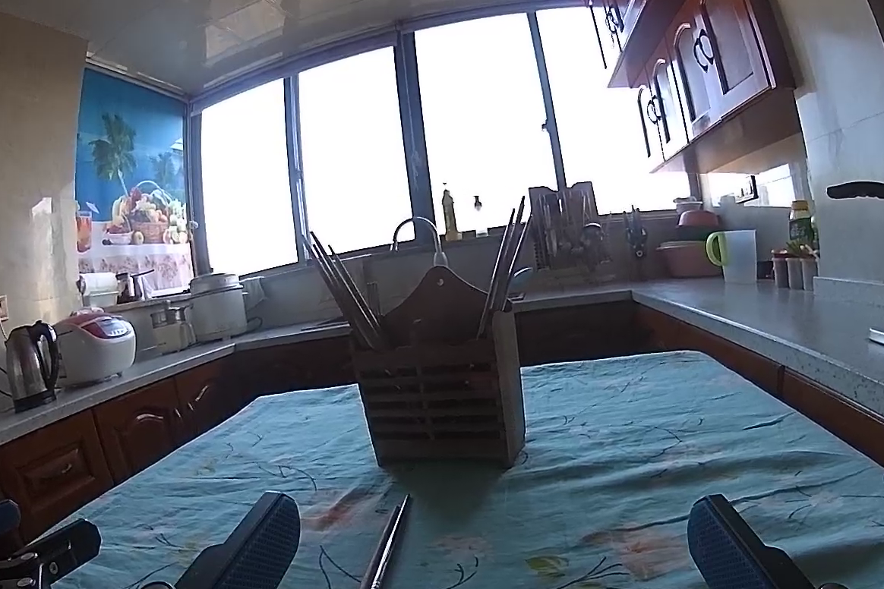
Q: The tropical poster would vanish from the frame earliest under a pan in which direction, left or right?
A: right
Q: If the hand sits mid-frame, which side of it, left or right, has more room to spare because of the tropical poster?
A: right
